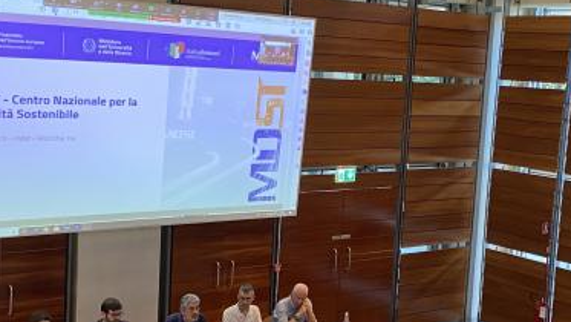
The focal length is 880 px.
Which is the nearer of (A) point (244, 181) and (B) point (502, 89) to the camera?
(A) point (244, 181)

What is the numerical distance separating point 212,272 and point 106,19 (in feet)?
8.97

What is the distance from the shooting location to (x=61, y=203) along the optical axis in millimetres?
7573

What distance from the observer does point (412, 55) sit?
32.3 feet

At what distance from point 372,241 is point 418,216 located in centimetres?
70

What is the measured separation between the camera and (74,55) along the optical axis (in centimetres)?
730

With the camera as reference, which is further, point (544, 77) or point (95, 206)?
point (544, 77)

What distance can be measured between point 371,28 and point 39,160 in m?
3.92

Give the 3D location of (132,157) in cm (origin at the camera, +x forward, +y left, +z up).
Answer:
(783, 134, 3)

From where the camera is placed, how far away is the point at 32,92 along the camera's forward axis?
23.5 feet

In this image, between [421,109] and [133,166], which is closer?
[133,166]

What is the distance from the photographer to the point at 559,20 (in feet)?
31.7

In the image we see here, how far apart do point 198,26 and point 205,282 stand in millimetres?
2520

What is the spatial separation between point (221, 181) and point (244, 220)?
1.81 feet

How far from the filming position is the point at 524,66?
10063 mm

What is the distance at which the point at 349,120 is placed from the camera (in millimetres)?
9467

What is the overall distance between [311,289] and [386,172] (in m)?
1.59

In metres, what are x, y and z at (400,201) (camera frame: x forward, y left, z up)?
(10.04, -1.32, -0.47)

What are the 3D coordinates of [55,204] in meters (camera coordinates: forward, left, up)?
(7.54, 1.93, -0.37)

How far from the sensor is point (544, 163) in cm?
983

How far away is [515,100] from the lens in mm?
10160
